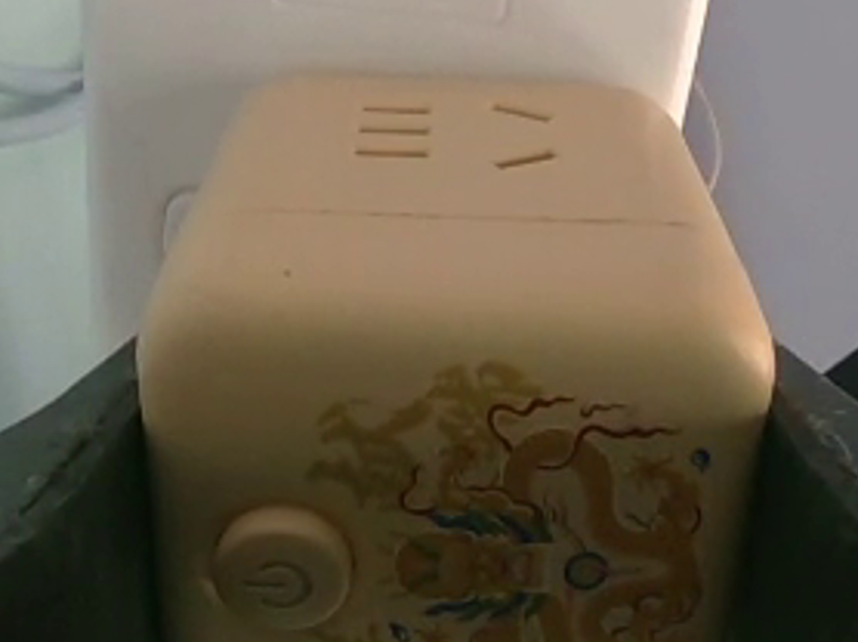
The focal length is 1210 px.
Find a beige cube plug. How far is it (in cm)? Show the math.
Pixel: (458, 341)
Edge pixels: (142, 414), (759, 424)
Apparent size = √((759 - 142)² + (424 - 414)²) = 617 px
True size ≈ 5.6 cm
Depth = focal length · true size / apparent size = 1210 · 5.6 / 617 = 11.0 cm
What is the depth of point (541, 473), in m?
0.11
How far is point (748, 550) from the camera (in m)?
0.12
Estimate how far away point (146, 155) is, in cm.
15.8
